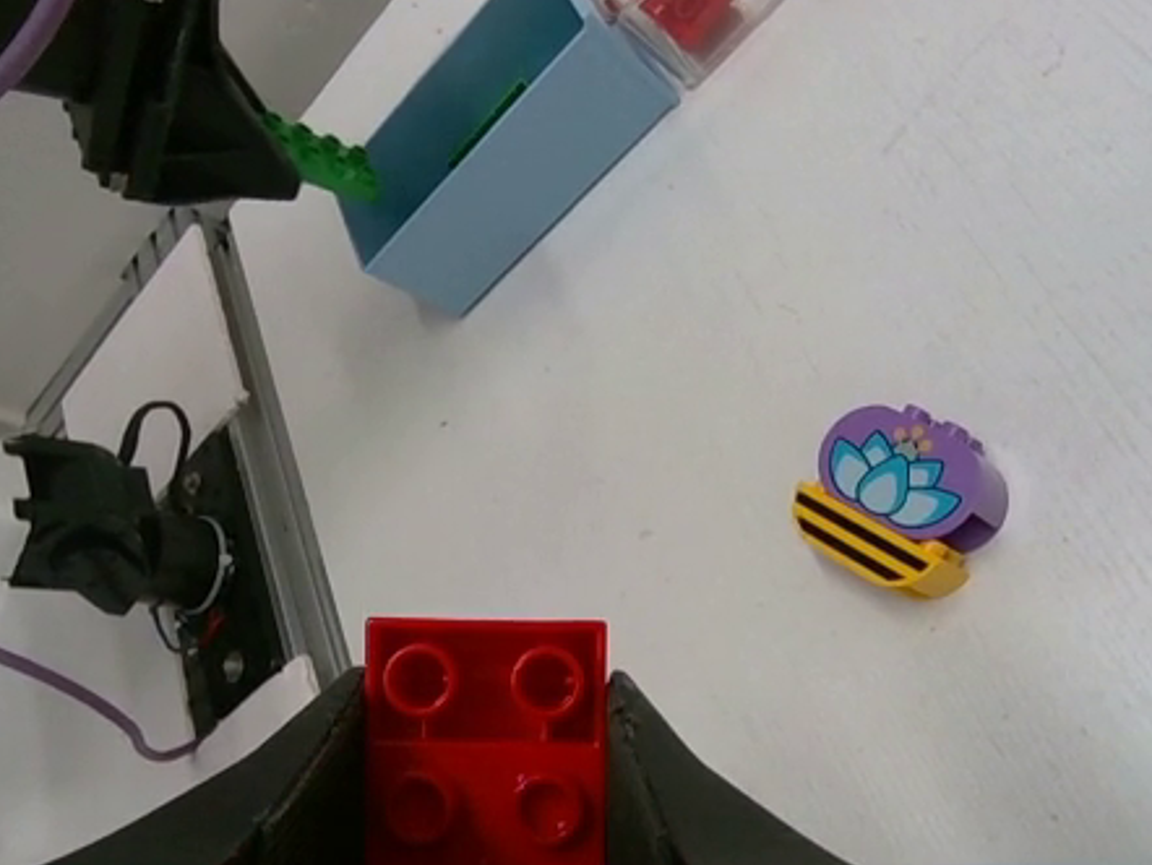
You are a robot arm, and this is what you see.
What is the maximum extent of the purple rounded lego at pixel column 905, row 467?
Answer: about 0.069 meters
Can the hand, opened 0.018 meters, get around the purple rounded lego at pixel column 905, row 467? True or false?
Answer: false
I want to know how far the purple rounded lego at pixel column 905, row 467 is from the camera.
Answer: about 0.363 meters
